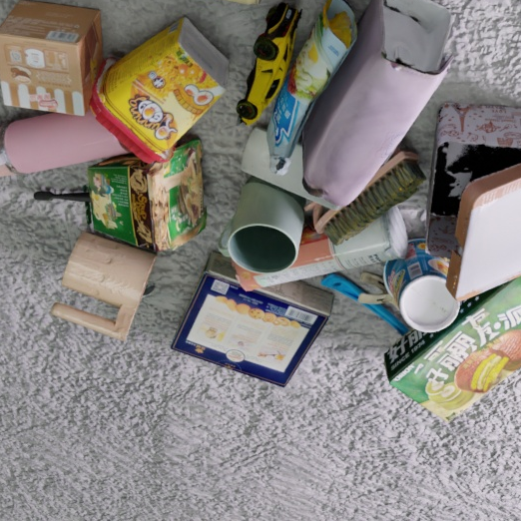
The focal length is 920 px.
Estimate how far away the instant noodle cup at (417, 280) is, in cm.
111.4
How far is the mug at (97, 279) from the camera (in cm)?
120.8
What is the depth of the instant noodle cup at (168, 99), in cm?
99.7
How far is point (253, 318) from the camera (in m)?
1.252
